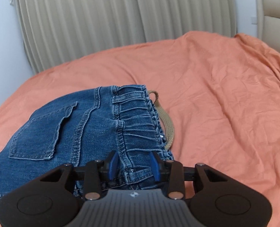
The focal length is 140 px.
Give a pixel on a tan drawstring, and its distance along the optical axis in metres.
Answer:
[166, 122], 0.238 metres

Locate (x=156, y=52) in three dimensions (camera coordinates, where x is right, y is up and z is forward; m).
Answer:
(0.074, 0.274, 0.584)

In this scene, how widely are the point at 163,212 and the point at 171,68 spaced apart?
0.437 metres

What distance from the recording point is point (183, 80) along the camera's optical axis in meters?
0.353

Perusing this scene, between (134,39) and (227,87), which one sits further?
(134,39)

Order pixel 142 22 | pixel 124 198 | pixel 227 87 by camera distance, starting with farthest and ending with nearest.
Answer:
pixel 142 22 → pixel 227 87 → pixel 124 198

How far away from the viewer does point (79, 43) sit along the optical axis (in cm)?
116.3

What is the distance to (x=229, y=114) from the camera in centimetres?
22.3

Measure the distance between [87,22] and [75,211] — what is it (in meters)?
1.432

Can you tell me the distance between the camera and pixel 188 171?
0.279 feet

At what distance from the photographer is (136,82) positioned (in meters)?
0.396

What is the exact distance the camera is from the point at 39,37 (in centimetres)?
108.2

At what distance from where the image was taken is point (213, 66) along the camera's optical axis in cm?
39.0

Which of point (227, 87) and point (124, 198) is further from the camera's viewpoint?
point (227, 87)

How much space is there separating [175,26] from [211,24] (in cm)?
37.5

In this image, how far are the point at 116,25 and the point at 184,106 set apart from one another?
3.865 feet

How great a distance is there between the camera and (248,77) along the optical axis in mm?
338

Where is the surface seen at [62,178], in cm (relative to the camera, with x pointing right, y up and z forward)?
(-4.4, -3.6, 6.5)

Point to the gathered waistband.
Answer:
(136, 122)
